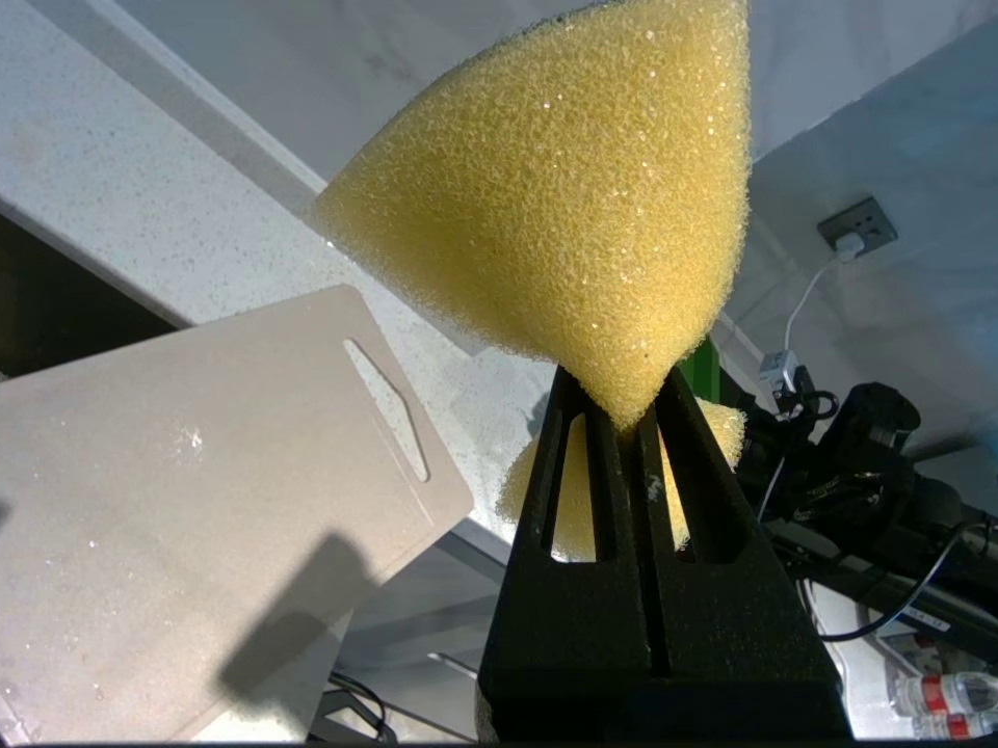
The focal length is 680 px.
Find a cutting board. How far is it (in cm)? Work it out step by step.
Pixel: (165, 500)
Endpoints: (129, 347), (233, 703)
Apparent size = sqrt((233 - 129)^2 + (703 - 347)^2) = 371 px
Actual size: about 25.6 cm
Depth = focal length * actual size / apparent size = 680 * 25.6 / 371 = 46.9 cm
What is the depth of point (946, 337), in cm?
114.6
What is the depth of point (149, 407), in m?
0.473
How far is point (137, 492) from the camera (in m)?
0.449
